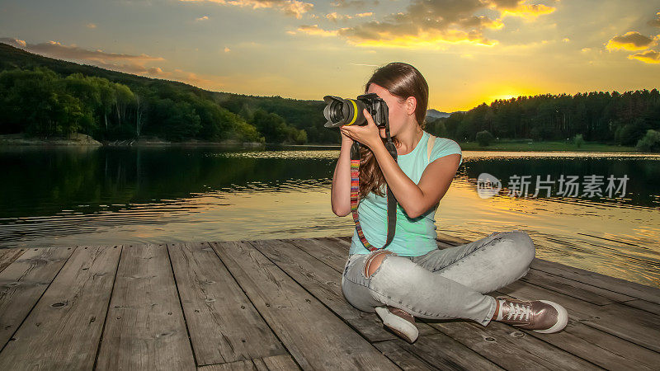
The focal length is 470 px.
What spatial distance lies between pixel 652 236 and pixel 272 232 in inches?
318

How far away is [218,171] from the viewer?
25.5m

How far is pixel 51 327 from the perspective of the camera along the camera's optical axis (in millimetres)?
2271

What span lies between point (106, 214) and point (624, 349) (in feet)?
37.0

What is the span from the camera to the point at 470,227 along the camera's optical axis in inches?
419

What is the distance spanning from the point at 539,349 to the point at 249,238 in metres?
7.10

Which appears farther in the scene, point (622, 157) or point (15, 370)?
point (622, 157)

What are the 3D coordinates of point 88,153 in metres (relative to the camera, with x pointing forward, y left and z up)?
(46.25, 23.95, 3.15)

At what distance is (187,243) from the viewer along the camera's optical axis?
4359mm

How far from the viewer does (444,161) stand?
2326 mm

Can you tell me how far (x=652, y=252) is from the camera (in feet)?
28.1

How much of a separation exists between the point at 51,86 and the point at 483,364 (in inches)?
3349

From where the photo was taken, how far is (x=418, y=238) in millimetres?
2451

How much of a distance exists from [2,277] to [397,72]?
2930 mm

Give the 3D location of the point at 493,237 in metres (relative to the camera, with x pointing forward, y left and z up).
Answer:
(2.36, -0.83, -0.26)

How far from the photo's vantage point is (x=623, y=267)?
25.1ft

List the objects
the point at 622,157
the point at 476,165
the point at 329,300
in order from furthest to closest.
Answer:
1. the point at 622,157
2. the point at 476,165
3. the point at 329,300

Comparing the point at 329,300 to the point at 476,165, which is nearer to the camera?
the point at 329,300

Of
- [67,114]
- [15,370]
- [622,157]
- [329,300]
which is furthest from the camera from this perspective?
[67,114]

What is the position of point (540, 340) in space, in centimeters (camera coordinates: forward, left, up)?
(219, -99, -73)

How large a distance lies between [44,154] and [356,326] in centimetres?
4571

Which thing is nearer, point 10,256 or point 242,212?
point 10,256

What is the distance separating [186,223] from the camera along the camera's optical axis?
10.0 m
